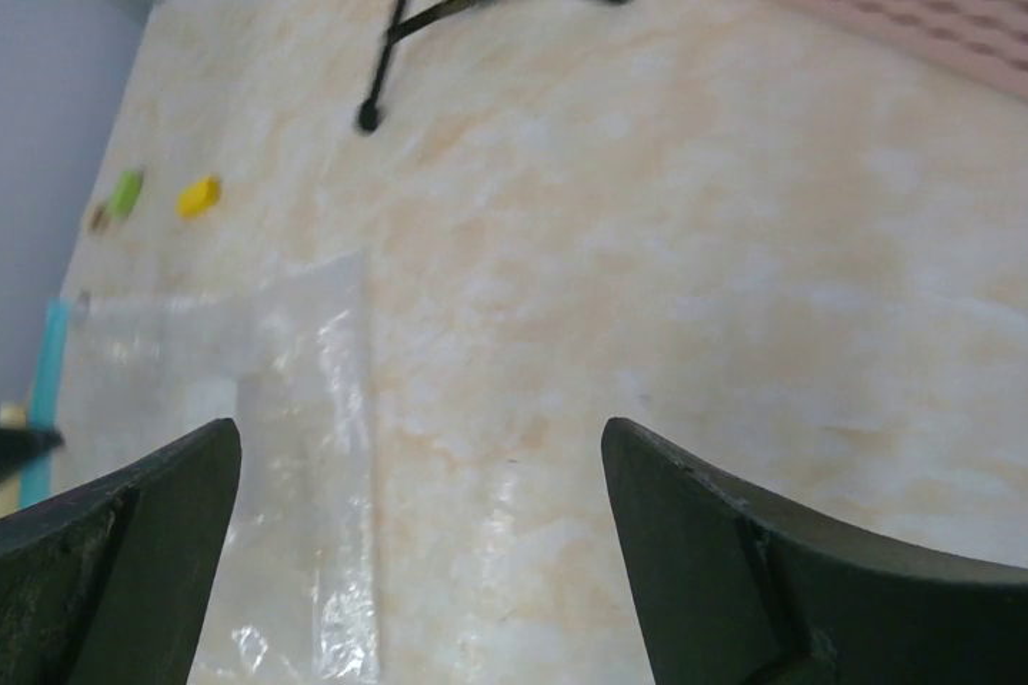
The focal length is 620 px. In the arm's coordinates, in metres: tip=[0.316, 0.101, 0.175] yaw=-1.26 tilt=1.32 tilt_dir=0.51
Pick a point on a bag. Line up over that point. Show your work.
Bag: pixel (260, 371)
Spot straight below the gripper: (652, 502)
Gap right in the image: about -0.278 m
Gap up in the image: about 0.119 m
Image right, in the arm's axes = (cos(yaw), sin(yaw)) = (cos(-1.26), sin(-1.26)) = (0.306, -0.952)
Image up, in the arm's axes = (-sin(yaw), cos(yaw)) = (0.952, 0.306)
Move = gap right * image right + gap up * image up = -0.278 * (0.306, -0.952) + 0.119 * (0.952, 0.306) = (0.028, 0.301) m
Goal = tip + move = (0.316, 0.101) + (0.028, 0.301) = (0.344, 0.402) m
Distance to move = sqrt(0.028^2 + 0.301^2) = 0.302 m
Lined up before moving (within 0.02 m)? 0.302 >= 0.02, so no
